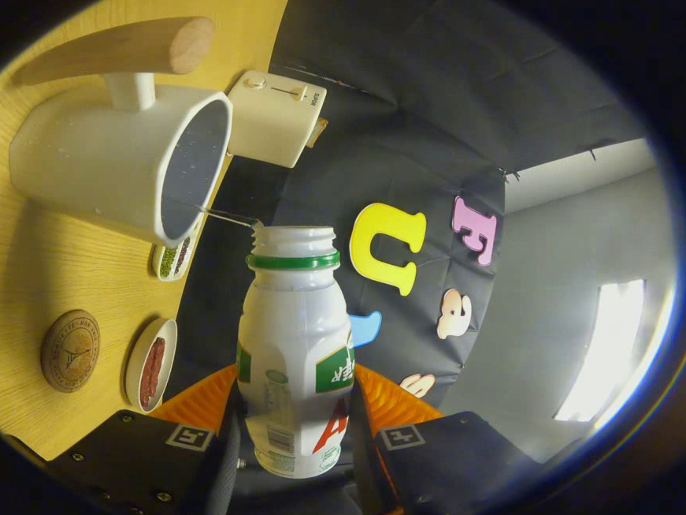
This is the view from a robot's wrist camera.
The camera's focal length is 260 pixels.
Operator: Find the distance between the cream box-shaped appliance at (274,119) and the camera. Give it in cm. Digits only.
Robot: 43.1
Operator: Pixel (257,368) or pixel (217,325), which one's closer?
Robot: pixel (257,368)
Operator: Compute the norm of the vector from the bottle at (294,348) to pixel (217,325). Give it in cm. Digits only.
Robot: 74.0
Operator: Please compare pixel (159,282) and the bottle at (294,348) and say which is nearer to the camera.
Robot: bottle at (294,348)
Operator: Between pixel (445,95) and the cream box-shaped appliance at (274,119), what's the distance? Give it in cm. Digits only.
Robot: 108.9
Operator: Pixel (469,398) vs pixel (357,224), which is nearer the lens?
Robot: pixel (357,224)
Operator: How far is pixel (445,95) from where the picture was taken? Give it in cm. Digits only.
Robot: 99.5
Operator: Depth estimate for pixel (392,255), please. Give it in cm. Digits only.
Robot: 99.2
